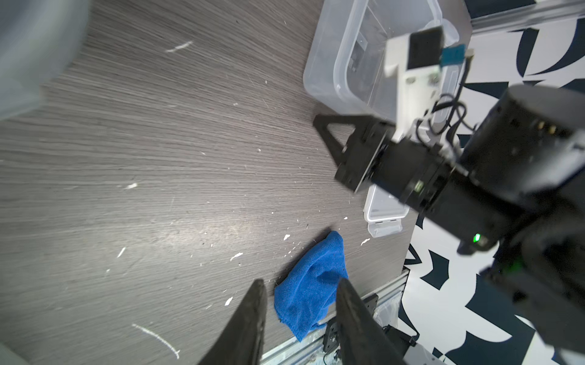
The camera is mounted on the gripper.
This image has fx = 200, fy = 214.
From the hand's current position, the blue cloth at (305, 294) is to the right.
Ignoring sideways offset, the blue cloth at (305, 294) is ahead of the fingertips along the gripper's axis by 15 centimeters.
